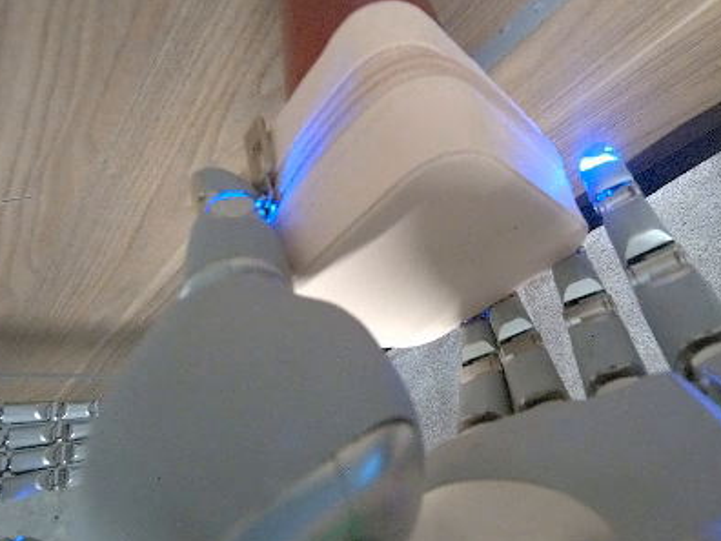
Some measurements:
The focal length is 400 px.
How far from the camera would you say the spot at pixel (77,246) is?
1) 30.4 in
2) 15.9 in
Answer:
2
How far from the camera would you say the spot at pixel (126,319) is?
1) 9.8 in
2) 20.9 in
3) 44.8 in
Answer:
2
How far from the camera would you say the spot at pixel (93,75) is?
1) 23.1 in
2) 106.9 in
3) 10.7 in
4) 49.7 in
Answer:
3
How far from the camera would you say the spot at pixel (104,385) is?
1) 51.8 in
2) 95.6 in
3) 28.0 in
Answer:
3
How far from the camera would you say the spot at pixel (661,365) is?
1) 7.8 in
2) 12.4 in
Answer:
2
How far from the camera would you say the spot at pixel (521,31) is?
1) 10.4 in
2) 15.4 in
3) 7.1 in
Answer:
1
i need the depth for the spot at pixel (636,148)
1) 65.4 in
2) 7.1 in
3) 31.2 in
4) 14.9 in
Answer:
4
